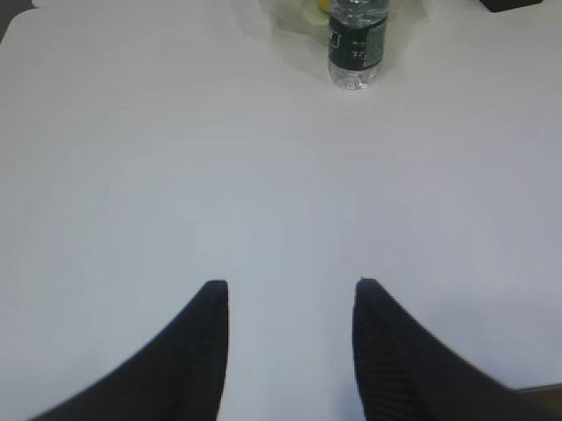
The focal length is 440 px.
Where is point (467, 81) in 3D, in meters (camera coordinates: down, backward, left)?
(-0.143, -0.487, -0.207)

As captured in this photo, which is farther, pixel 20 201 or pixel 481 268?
pixel 20 201

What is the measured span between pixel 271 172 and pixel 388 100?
159 millimetres

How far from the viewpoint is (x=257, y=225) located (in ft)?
1.30

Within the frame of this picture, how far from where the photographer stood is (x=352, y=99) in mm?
482

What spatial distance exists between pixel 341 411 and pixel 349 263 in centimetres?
11.3

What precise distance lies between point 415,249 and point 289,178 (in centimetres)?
13.4

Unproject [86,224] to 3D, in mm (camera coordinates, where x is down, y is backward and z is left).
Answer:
(13, -409, 179)

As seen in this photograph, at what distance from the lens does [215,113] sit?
48.2 centimetres

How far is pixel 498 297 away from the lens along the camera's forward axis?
34.6 centimetres

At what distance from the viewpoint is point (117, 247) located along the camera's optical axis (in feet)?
1.29

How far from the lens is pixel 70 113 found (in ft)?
1.63

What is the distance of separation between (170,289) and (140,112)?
225 millimetres

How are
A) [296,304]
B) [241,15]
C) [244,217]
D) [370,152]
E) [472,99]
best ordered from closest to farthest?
[296,304] → [244,217] → [370,152] → [472,99] → [241,15]

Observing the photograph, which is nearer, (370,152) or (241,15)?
(370,152)

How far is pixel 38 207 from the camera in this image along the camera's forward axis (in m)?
0.42

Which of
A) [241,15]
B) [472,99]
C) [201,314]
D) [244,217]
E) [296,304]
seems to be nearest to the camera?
[201,314]

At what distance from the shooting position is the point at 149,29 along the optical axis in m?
0.58

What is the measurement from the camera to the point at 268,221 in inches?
15.67

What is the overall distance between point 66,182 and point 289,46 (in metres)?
0.30

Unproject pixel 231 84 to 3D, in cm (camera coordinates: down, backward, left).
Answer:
(-14.7, -50.9, 5.8)

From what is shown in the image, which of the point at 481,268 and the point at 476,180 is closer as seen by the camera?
the point at 481,268
